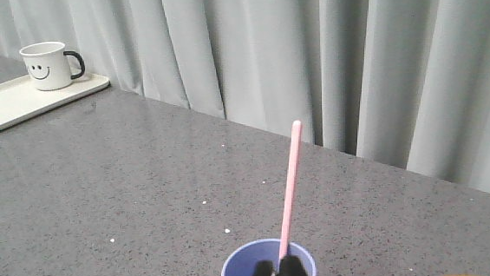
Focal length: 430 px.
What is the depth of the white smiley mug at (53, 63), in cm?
94.9
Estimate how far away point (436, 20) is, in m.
0.543
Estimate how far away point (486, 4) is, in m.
0.518
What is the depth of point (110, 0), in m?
0.863
